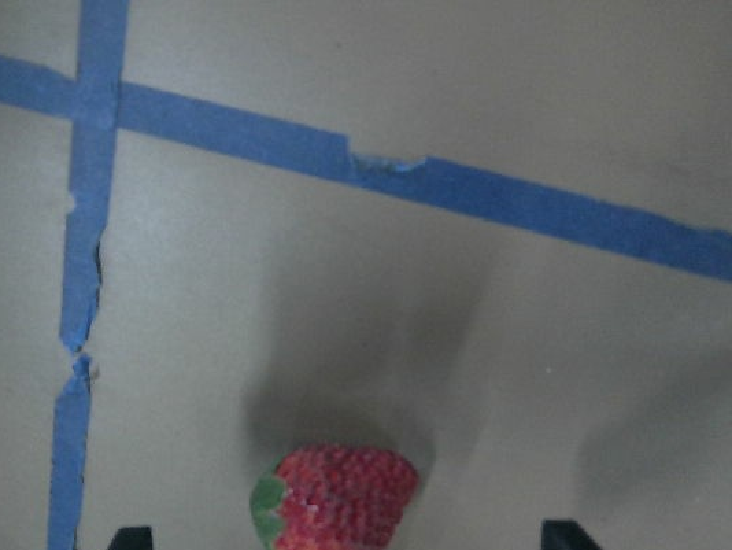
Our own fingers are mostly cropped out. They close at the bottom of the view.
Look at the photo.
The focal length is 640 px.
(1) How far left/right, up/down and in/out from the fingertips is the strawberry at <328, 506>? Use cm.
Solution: 0.5 centimetres left, 1.7 centimetres up, 2.0 centimetres back
